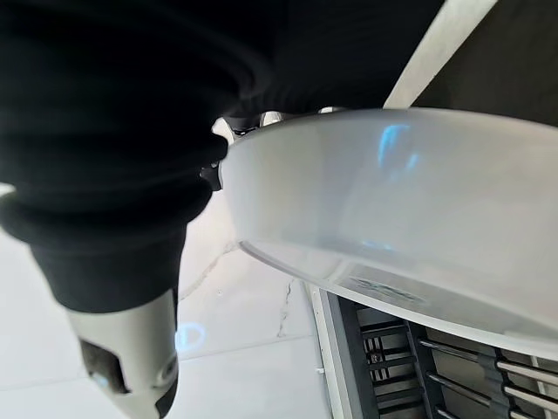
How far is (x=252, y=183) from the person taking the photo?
95 mm

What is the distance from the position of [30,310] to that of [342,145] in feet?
1.71

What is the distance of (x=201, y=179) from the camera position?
6.6 cm

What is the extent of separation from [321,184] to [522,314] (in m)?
0.07

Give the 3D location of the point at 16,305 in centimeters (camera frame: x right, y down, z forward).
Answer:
(-36.8, 12.0, 40.6)

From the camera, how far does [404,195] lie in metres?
0.08

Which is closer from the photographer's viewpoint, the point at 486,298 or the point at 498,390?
the point at 486,298

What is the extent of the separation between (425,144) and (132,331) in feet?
0.29

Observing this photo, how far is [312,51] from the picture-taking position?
0.07m

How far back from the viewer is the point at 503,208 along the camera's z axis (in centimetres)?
7.3

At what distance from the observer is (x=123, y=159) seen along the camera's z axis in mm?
48

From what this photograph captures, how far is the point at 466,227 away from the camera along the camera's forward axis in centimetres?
7.8

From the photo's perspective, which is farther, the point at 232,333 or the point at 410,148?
the point at 232,333

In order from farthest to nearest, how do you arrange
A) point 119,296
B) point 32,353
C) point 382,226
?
1. point 32,353
2. point 382,226
3. point 119,296

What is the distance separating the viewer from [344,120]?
7.9cm

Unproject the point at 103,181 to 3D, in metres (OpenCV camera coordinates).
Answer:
(-0.029, -0.008, 0.049)

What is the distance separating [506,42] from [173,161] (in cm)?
11.9

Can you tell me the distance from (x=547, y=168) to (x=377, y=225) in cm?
4.1

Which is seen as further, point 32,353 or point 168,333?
point 32,353

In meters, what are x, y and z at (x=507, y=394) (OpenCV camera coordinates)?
(0.166, 0.117, 0.186)

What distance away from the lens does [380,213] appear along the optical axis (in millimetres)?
83

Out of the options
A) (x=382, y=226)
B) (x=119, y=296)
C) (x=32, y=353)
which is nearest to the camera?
(x=119, y=296)

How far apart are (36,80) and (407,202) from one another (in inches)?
3.39
